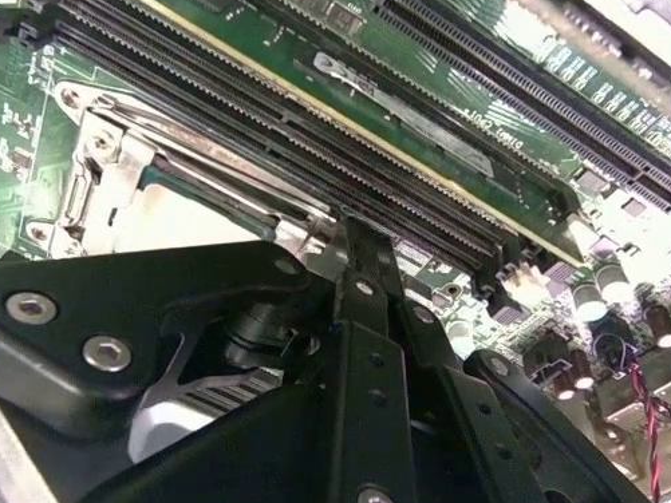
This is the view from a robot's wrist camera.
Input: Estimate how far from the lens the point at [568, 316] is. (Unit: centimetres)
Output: The camera sees the point at [568, 316] at a depth of 17.4 cm.
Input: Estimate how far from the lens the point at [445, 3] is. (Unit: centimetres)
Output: The camera sees the point at [445, 3] at a depth of 12.2 cm.
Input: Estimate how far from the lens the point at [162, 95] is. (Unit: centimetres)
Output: The camera sees the point at [162, 95] at a depth of 14.1 cm.
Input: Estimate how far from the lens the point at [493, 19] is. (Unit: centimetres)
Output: The camera sees the point at [493, 19] at a depth of 12.3 cm.
